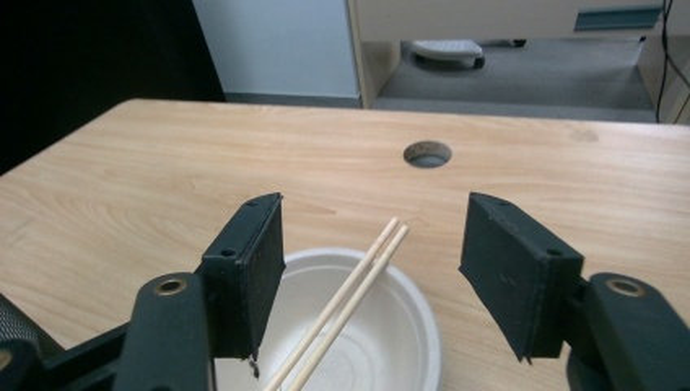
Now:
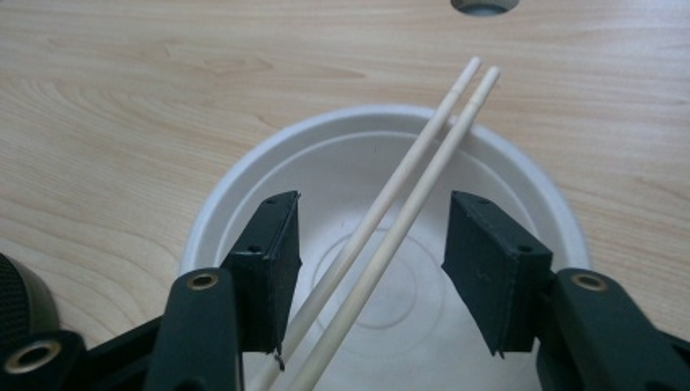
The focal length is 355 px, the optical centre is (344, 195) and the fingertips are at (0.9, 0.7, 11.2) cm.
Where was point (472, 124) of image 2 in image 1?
[387, 264]
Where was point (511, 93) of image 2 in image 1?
[438, 231]
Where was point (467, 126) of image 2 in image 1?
[383, 266]
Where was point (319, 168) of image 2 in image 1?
[291, 289]
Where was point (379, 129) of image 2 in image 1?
[331, 264]
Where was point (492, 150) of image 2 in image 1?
[397, 283]
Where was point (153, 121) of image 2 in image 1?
[178, 241]
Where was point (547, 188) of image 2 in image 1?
[426, 312]
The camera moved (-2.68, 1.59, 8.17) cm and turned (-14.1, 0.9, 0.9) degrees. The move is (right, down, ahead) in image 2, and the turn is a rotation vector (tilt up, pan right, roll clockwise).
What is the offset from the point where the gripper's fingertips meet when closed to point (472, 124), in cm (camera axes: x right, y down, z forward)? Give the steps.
Same point in image 1: (387, 264)
Lens distortion: small
Corrected for the turn = (387, 264) rotated by (14.1, -0.9, -0.9) degrees = (381, 175)
Shift in x = 381 − 472 = -91 px
Pixels from centre = 381 − 344 = 37 px
Depth = (focal length × move right − pixels from centre × move ahead) ÷ shift = (355 × (-2.68) − 37 × 8.17) ÷ (-91) = (-951.4 − 302.29) ÷ (-91) = -1253.69 ÷ (-91) = 13.8 cm
Right of the camera = (x − centre x) × depth ÷ focal length = (472 − 344) × 13.8 ÷ 355 = 5.0 cm
Down from the camera = (y − centre y) × depth ÷ focal length = (124 − 195) × 13.8 ÷ 355 = -2.8 cm
Offset = (right, down, depth) − fingertips = (5.0, -2.8, 13.8) − (0.9, 0.7, 11.2) = (4.1, -3.5, 2.6) cm
If I closed now, would that point be between the fingertips? no
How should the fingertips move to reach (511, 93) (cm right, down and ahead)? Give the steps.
Same point in image 1: (438, 231)
Lens distortion: small
Corrected for the turn = (438, 231) rotated by (14.1, -0.9, -0.9) degrees = (432, 142)
Shift in x = 432 − 511 = -79 px
Pixels from centre = 432 − 344 = 88 px
Depth = (focal length × move right − pixels from centre × move ahead) ÷ shift = (355 × (-2.68) − 88 × 8.17) ÷ (-79) = (-951.4 − 718.96) ÷ (-79) = -1670.36 ÷ (-79) = 21.1 cm
Right of the camera = (x − centre x) × depth ÷ focal length = (511 − 344) × 21.1 ÷ 355 = 9.9 cm
Down from the camera = (y − centre y) × depth ÷ focal length = (93 − 195) × 21.1 ÷ 355 = -6.1 cm
Offset = (right, down, depth) − fingertips = (9.9, -6.1, 21.1) − (0.9, 0.7, 11.2) = (9.0, -6.8, 9.9) cm
If I closed now, would that point be between the fingertips? no
